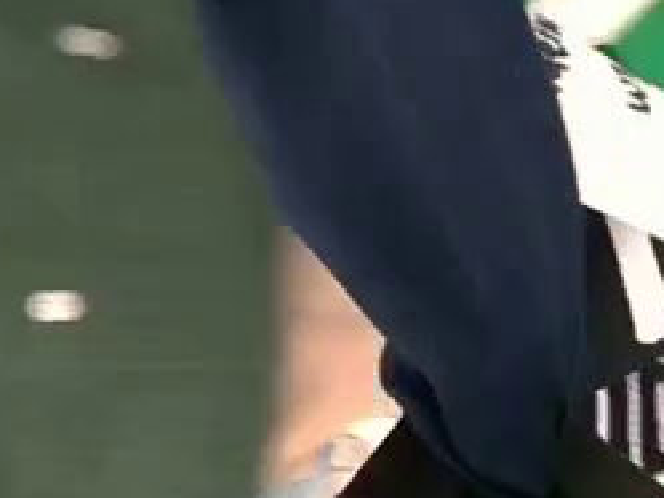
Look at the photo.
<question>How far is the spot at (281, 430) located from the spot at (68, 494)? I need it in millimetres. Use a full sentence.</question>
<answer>The distance from the spot at (281, 430) to the spot at (68, 494) is 81 millimetres.</answer>
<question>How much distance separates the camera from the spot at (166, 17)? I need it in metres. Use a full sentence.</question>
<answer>The range from the camera to the spot at (166, 17) is 0.319 metres.</answer>
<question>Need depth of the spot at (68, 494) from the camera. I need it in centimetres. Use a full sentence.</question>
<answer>The spot at (68, 494) has a depth from the camera of 31.7 centimetres.</answer>
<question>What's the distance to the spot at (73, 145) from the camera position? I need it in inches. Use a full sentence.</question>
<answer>The z-distance from the camera to the spot at (73, 145) is 12.6 inches.</answer>
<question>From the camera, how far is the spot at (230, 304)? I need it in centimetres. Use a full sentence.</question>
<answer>Looking through the camera, the spot at (230, 304) is about 30.8 centimetres away.</answer>
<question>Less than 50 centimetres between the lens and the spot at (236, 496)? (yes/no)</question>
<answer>yes</answer>
